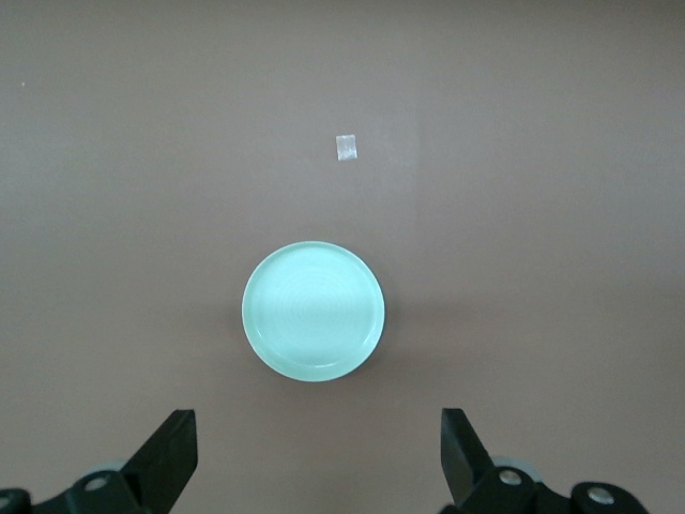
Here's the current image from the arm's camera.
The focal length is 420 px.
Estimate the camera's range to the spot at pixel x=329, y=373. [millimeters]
approximately 559 mm
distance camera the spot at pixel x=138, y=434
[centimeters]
approximately 58.3 cm
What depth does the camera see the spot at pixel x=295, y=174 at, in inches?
approximately 21.0 in
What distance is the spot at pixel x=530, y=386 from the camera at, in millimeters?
approximately 563 mm
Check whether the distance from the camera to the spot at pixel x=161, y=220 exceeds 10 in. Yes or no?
yes
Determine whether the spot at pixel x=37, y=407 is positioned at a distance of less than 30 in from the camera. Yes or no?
yes
